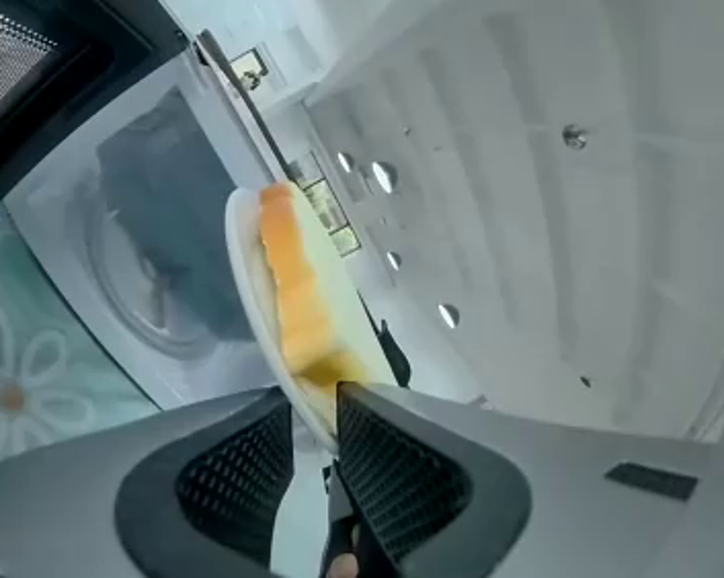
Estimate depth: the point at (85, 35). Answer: 8.9 cm
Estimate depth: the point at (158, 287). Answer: 33.5 cm
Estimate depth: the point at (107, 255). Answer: 25.9 cm
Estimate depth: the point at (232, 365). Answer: 36.9 cm
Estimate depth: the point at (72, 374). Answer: 21.2 cm
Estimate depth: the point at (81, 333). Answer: 23.7 cm
